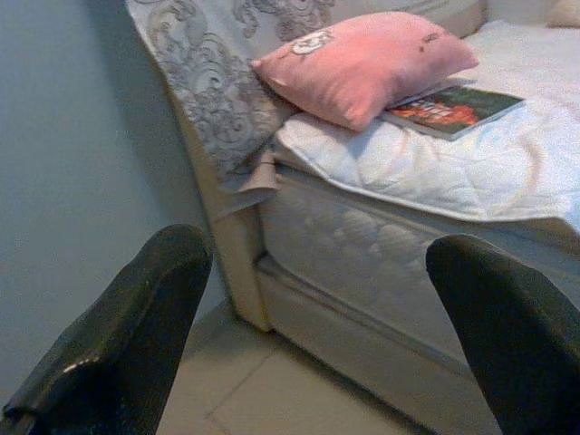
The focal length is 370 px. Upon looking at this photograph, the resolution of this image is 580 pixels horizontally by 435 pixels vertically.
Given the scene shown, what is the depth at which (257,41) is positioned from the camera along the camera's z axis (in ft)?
2.27

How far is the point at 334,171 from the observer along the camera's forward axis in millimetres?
582

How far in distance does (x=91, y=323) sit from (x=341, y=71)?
589 millimetres

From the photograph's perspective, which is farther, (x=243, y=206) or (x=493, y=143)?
(x=243, y=206)

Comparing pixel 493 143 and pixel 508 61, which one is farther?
pixel 508 61

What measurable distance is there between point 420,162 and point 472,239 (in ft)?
1.52

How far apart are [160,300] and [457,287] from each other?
0.07 meters

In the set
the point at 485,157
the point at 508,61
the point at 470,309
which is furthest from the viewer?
the point at 508,61

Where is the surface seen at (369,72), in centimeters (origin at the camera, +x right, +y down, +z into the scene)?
(11.9, -23.0, 57.6)

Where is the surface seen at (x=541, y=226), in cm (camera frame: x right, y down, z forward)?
(27.3, 0.7, 40.6)

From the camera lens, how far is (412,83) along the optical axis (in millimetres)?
658

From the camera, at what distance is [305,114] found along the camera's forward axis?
68.0cm

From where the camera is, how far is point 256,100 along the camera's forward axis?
681 millimetres

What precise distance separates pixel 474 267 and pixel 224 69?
64.5 cm

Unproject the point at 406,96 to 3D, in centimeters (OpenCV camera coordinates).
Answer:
(20.5, -22.4, 66.9)

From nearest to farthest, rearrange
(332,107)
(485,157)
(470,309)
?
(470,309)
(485,157)
(332,107)

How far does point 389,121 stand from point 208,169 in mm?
341

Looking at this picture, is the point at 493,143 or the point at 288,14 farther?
the point at 288,14

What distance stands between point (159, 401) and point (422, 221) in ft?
1.57

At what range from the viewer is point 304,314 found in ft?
2.66

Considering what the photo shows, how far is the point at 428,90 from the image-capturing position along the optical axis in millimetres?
712

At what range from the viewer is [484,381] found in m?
0.08

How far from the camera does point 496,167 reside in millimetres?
477
